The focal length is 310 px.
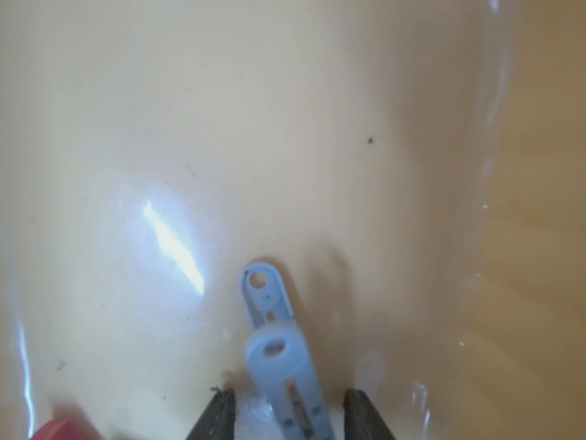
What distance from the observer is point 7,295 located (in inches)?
3.45

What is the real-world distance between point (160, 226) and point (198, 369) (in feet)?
0.141

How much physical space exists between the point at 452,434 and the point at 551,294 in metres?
0.053

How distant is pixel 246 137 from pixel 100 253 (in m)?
0.052

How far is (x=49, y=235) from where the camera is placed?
86mm

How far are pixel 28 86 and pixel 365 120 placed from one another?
0.289 feet

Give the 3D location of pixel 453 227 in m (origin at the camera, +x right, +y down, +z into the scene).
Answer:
(0.046, 0.002, 0.090)

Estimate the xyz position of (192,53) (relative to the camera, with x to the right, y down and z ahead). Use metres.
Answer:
(-0.026, -0.039, 0.079)

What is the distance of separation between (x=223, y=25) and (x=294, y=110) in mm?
26

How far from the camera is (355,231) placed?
8.8 centimetres

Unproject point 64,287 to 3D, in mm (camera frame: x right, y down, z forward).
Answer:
(-67, 18, 89)

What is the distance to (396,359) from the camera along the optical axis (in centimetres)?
9.5

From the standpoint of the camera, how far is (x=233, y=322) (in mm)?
91

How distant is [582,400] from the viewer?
6.6 cm

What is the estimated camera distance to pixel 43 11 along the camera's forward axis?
0.076 meters

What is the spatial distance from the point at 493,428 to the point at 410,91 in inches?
3.47

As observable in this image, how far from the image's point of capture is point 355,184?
0.086 meters

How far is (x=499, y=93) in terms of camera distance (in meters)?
0.085
